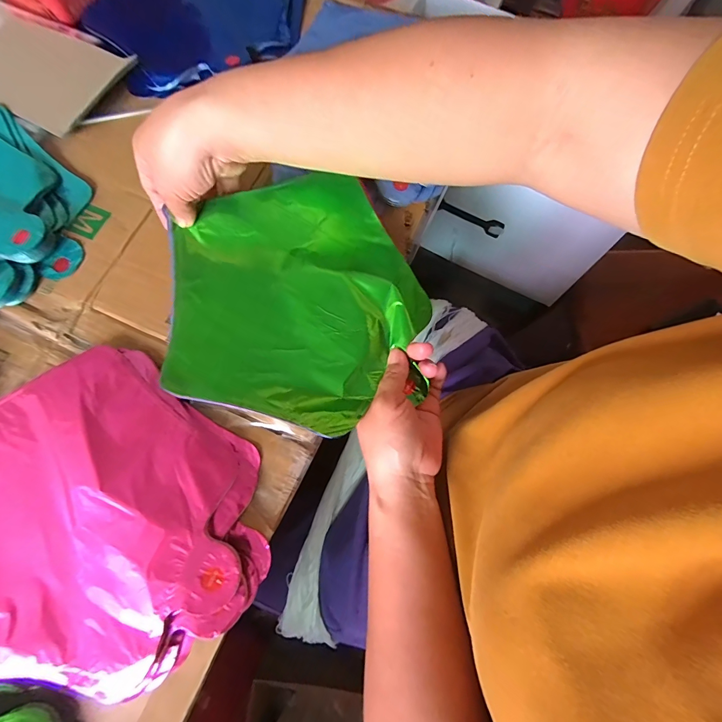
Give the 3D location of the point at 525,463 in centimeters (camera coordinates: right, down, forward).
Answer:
(9.6, 6.0, 20.9)

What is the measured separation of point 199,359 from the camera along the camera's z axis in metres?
0.304

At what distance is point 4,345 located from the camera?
32.2 centimetres

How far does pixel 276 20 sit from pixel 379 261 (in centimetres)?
32.8

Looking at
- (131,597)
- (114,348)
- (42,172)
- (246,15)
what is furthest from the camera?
(246,15)

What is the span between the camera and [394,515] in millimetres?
262

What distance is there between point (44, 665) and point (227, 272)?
31.6 cm

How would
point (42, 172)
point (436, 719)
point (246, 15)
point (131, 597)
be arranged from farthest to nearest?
1. point (246, 15)
2. point (42, 172)
3. point (131, 597)
4. point (436, 719)

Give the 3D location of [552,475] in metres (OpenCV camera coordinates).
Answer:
(0.102, 0.060, 0.190)

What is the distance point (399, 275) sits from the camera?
0.318 metres

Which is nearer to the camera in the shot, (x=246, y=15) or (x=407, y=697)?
(x=407, y=697)

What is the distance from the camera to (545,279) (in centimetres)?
61.2

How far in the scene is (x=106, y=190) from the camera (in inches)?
14.27

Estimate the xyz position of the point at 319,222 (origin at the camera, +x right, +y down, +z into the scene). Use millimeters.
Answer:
(-38, -127, 327)

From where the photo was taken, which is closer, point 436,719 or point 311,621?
point 436,719

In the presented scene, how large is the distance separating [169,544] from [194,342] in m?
0.155

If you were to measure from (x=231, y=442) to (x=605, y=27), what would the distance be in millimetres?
336

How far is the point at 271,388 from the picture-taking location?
11.75 inches

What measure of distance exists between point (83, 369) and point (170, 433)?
0.310ft

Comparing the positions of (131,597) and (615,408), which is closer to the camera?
(615,408)

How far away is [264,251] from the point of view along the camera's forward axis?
0.322 metres

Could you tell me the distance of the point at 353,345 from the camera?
0.310m

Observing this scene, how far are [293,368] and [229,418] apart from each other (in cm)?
6.8
